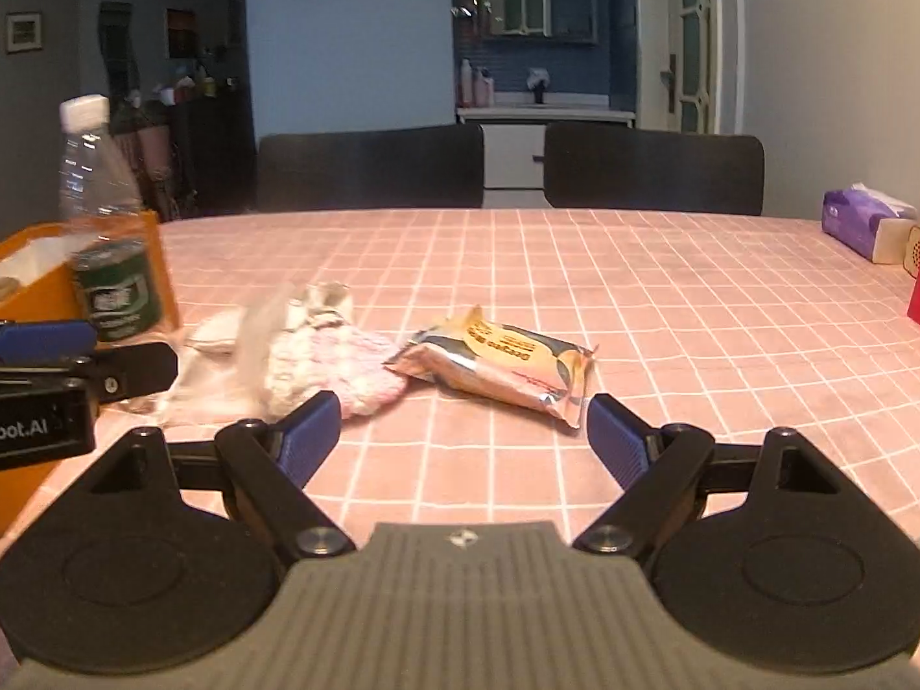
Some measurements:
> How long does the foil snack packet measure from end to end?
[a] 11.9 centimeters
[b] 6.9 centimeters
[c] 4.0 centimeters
[a]
